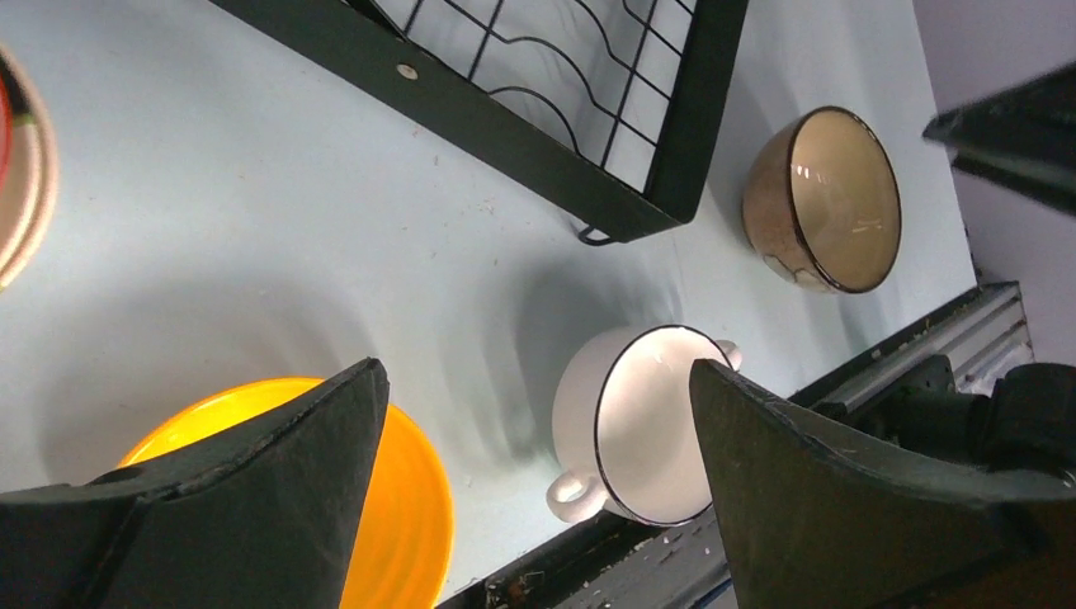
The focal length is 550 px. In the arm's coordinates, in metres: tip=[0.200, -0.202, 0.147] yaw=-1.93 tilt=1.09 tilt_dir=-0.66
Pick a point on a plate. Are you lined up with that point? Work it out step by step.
Plate: at (397, 570)
Where the gripper would land if lowered vertically: (393, 371)
Error right in the picture ≈ -0.005 m
Error up in the picture ≈ -0.084 m
Picture right, in the arm's axes = (cos(yaw), sin(yaw)) = (cos(-1.93), sin(-1.93)) = (-0.352, -0.936)
Picture up, in the arm's axes = (-sin(yaw), cos(yaw)) = (0.936, -0.352)
Move = error right · picture right + error up · picture up = -0.005 · (-0.352, -0.936) + (-0.084) · (0.936, -0.352) = (-0.077, 0.034) m
Target = tip + move = (0.200, -0.202) + (-0.077, 0.034) = (0.123, -0.168) m
Distance to move = √((-0.077)² + 0.034²) = 0.084 m
Lined up (within 0.02 m)? 0.084 ≥ 0.02, so no
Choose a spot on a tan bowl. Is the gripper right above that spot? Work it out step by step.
Tan bowl: at (820, 196)
Where the gripper would land if lowered vertically: (393, 371)
Error right in the picture ≈ 0.317 m
Error up in the picture ≈ 0.135 m
Picture right, in the arm's axes = (cos(yaw), sin(yaw)) = (cos(-1.93), sin(-1.93)) = (-0.352, -0.936)
Picture up, in the arm's axes = (-sin(yaw), cos(yaw)) = (0.936, -0.352)
Move = error right · picture right + error up · picture up = 0.317 · (-0.352, -0.936) + 0.135 · (0.936, -0.352) = (0.015, -0.344) m
Target = tip + move = (0.200, -0.202) + (0.015, -0.344) = (0.215, -0.546) m
Distance to move = √(0.015² + (-0.344)²) = 0.344 m
Lined up (within 0.02 m)? 0.344 ≥ 0.02, so no
